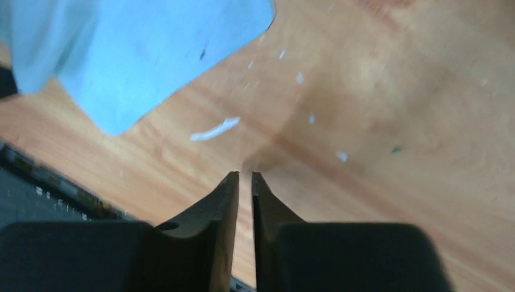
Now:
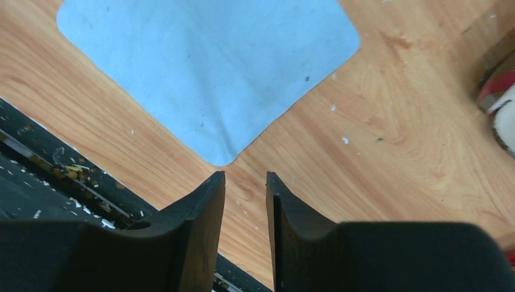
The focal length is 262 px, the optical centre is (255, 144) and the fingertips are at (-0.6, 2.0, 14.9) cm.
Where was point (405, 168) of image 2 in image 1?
[455, 185]
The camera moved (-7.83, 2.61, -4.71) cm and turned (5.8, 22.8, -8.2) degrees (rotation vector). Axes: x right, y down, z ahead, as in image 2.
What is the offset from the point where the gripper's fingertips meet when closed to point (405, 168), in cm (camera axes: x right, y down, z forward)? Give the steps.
Same point in image 1: (455, 185)
Lens distortion: small
With the camera's turn undone = (455, 185) rotated by (-5.8, -22.8, 8.2) degrees = (318, 220)
Parallax in x = 318 - 405 = -87 px
Pixels from centre = 318 - 255 = 63 px
Depth = (focal length * move right - pixels from centre * move ahead) / parallax = (262 * (-7.83) - 63 * (-4.71)) / (-87) = (-2051.46 - (-296.73)) / (-87) = -1754.73 / (-87) = 20.2 cm
Right of the camera ≈ 11.8 cm
Down from the camera ≈ 1.8 cm
From the fingertips = (right, down, depth) - fingertips = (11.8, 1.8, 20.2) - (-0.6, 2.0, 14.9) = (12.4, -0.2, 5.3) cm
Between the fingers? no
